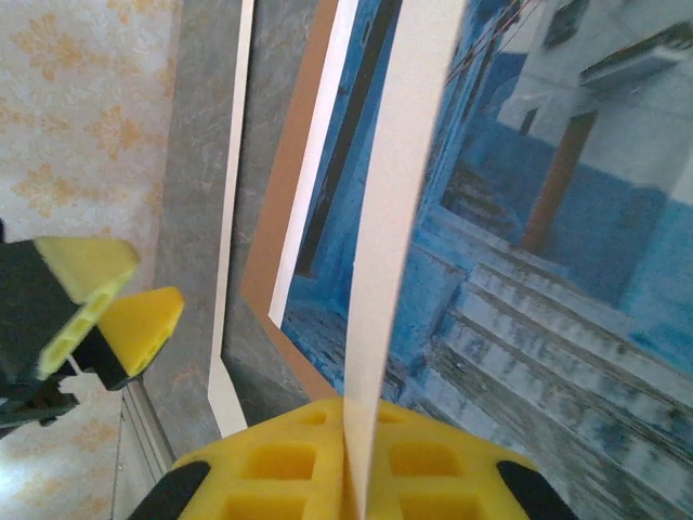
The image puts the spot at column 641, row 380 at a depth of 4.5 inches.
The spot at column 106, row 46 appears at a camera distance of 17.0 inches.
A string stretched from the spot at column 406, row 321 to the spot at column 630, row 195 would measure 3.7 inches.
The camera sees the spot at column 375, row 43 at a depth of 7.5 inches.
